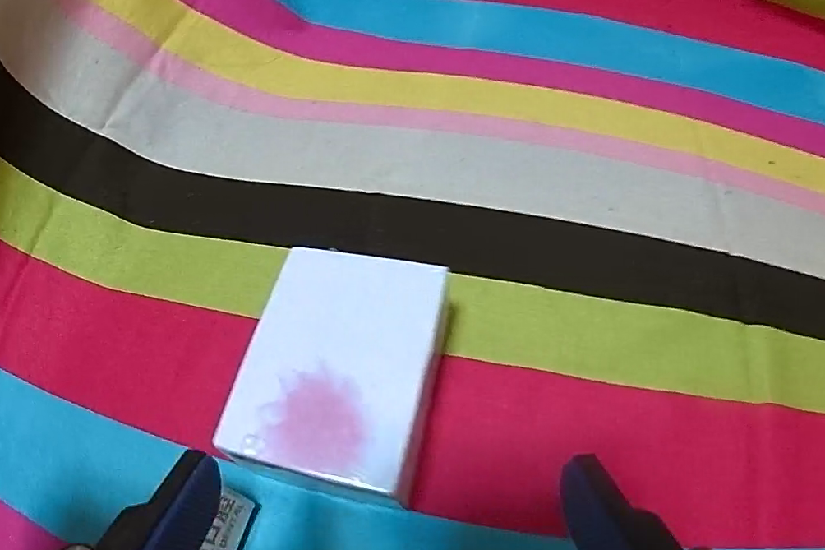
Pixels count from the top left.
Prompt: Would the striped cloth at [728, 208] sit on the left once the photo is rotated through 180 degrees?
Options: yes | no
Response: yes

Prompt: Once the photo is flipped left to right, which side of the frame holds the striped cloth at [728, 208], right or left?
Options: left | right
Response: left

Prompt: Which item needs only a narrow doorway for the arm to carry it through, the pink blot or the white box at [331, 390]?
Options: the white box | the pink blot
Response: the pink blot

